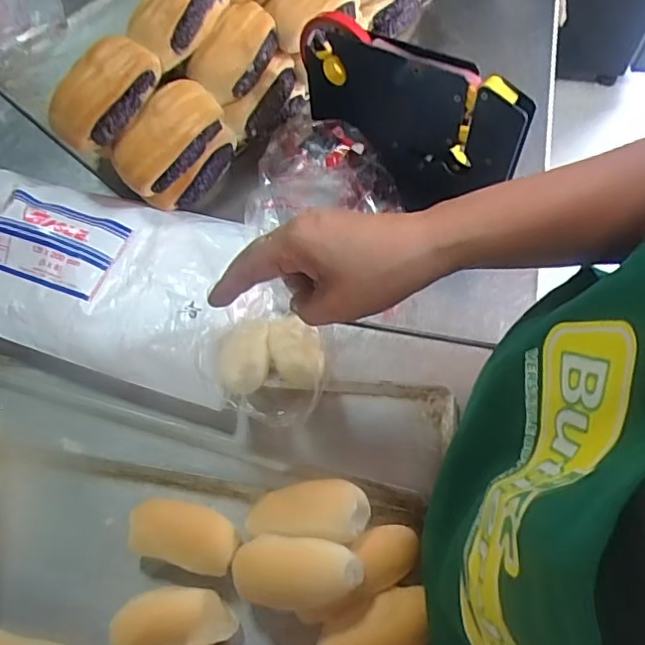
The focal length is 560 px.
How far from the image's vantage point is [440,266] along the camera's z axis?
0.308 meters

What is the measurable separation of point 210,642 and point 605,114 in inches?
63.27

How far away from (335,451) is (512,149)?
0.276 meters

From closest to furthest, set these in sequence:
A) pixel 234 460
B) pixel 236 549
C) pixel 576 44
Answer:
pixel 236 549, pixel 234 460, pixel 576 44

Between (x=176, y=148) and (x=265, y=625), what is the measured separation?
0.379 m

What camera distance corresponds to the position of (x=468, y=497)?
265 mm

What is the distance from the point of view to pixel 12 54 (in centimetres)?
65.1

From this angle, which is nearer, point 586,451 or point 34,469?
point 586,451

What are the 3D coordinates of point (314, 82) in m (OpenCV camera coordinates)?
(-0.008, -0.223, 0.526)

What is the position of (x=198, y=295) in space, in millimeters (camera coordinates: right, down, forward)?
(-103, -23, 471)

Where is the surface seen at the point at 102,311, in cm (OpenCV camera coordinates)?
(-18.1, -0.9, 46.4)

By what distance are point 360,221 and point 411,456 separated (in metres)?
0.205

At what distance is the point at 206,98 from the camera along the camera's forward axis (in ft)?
1.656

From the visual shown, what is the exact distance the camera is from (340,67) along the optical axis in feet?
1.656

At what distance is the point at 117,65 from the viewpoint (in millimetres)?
479

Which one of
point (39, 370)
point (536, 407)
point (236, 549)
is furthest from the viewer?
point (39, 370)

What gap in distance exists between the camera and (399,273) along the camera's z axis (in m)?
0.306

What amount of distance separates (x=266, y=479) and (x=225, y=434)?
0.050 meters

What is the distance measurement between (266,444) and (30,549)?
0.189 meters

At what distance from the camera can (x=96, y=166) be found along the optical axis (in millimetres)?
585

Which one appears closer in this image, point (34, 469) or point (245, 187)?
point (34, 469)

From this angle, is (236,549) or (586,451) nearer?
(586,451)

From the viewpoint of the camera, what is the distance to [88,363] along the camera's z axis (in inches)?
18.16
